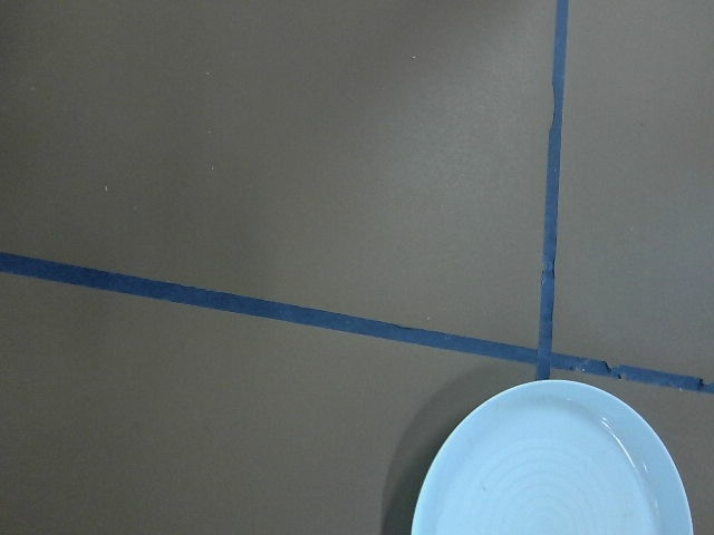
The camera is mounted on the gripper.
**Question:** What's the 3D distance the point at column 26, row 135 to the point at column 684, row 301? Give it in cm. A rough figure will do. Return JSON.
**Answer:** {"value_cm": 43}

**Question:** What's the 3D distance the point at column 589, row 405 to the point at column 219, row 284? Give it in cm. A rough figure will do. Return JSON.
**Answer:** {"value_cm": 24}

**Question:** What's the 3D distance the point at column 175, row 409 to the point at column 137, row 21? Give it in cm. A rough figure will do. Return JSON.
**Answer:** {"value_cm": 22}

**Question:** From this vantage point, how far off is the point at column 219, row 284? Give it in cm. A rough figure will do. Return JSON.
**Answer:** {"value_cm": 29}

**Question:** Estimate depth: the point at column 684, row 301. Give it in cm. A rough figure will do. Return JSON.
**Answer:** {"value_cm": 37}

